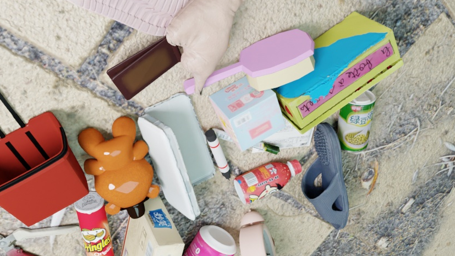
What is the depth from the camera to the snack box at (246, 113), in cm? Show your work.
Opposite edges: (233, 82), (264, 139)
True size across the view ≈ 11.5 cm
Size in pixels = sqrt((264 - 233)^2 + (139 - 82)^2) = 65 px
Focal length ≈ 500 px
Distance = focal length * true size / size in pixels = 500 * 11.5 / 65 = 88.5 cm
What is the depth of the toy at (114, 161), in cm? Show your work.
Opposite edges: (112, 123), (143, 214)
True size across the view ≈ 16.3 cm
Size in pixels = sqrt((143 - 112)^2 + (214 - 123)^2) = 96 px
Distance = focal length * true size / size in pixels = 500 * 16.3 / 96 = 84.9 cm
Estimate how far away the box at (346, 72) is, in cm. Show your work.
Opposite edges: (281, 107), (392, 30)
True size across the view ≈ 24.1 cm
Size in pixels = sqrt((392 - 281)^2 + (107 - 30)^2) = 135 px
Distance = focal length * true size / size in pixels = 500 * 24.1 / 135 = 89.3 cm
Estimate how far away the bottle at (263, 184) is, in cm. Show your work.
Opposite edges: (237, 193), (300, 163)
True size across the view ≈ 14.2 cm
Size in pixels = sqrt((300 - 237)^2 + (193 - 163)^2) = 70 px
Distance = focal length * true size / size in pixels = 500 * 14.2 / 70 = 101.4 cm
